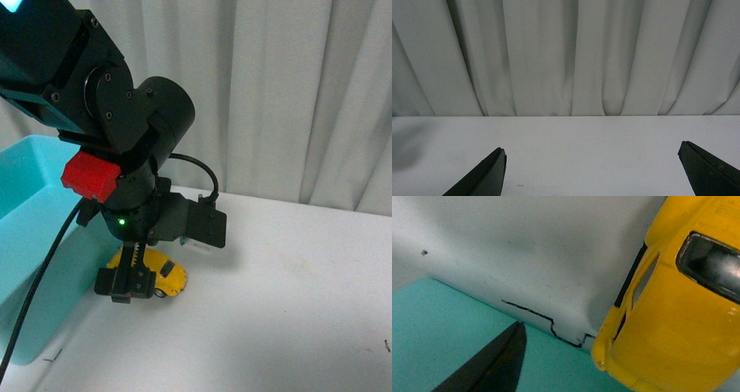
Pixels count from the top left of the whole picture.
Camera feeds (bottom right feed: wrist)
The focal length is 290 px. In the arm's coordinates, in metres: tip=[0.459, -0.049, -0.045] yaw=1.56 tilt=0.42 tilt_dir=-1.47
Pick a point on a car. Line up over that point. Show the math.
Car: pixel (714, 284)
Going straight down, the gripper lands at: (631, 323)
Offset right in the picture ≈ 0.023 m
Offset up in the picture ≈ 0.029 m
Picture right, in the arm's axes = (cos(yaw), sin(yaw)) = (cos(1.56), sin(1.56)) = (0.011, 1.000)
Picture up, in the arm's axes = (-sin(yaw), cos(yaw)) = (-1.000, 0.011)
Move = offset right × picture right + offset up × picture up = 0.023 × (0.011, 1.000) + 0.029 × (-1.000, 0.011) = (-0.029, 0.023) m
Goal = tip + move = (0.459, -0.049) + (-0.029, 0.023) = (0.430, -0.026) m
Length of the move = √((-0.029)² + 0.023²) = 0.037 m
Lined up to begin with (within 0.02 m)? 0.037 ≥ 0.02, so no
